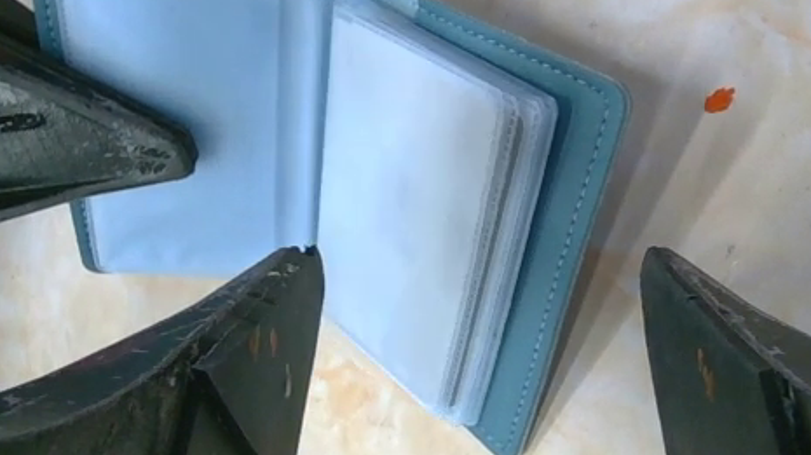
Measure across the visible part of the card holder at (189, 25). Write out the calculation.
True size ~ 14.0 cm
Edge pixels: (44, 42), (574, 276)
Size in the image = sqrt((574 - 44)**2 + (276 - 42)**2) = 579 px
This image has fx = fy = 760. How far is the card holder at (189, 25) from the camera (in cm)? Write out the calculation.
Distance = focal length * true size / size in the image = 760 * 14.0 / 579 = 18.4 cm
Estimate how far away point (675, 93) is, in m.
0.170
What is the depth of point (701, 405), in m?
0.106
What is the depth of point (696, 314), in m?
0.109
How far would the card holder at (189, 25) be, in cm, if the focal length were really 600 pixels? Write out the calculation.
Distance = focal length * true size / size in the image = 600 * 14.0 / 579 = 14.5 cm
